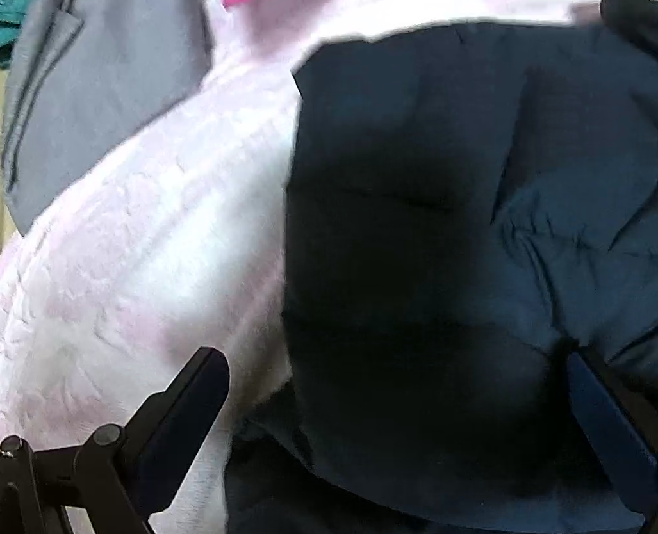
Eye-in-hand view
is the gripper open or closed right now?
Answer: it's open
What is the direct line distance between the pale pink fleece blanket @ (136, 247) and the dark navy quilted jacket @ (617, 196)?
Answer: 10.2 in
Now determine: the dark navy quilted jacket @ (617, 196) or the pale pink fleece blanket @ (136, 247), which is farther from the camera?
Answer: The pale pink fleece blanket
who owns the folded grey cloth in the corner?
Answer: i can't tell who owns it from the photo.
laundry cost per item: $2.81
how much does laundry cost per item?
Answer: it costs $2.81 per item.
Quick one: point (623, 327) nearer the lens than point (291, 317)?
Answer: Yes
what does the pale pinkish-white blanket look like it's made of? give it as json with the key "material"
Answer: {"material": "soft plush fabric"}
